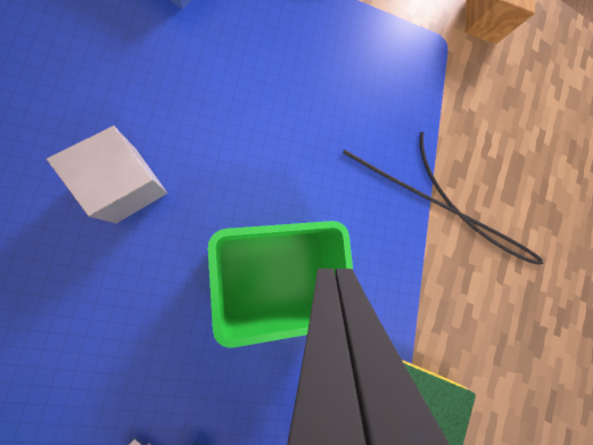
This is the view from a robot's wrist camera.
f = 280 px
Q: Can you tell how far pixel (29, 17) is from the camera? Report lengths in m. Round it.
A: 0.25 m
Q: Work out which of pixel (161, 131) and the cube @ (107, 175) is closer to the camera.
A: the cube @ (107, 175)
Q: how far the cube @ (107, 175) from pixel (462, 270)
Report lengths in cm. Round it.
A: 35 cm
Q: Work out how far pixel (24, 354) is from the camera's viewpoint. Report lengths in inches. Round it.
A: 9 in
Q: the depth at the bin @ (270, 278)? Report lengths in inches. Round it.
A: 10 in
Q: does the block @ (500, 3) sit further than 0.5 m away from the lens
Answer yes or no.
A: no
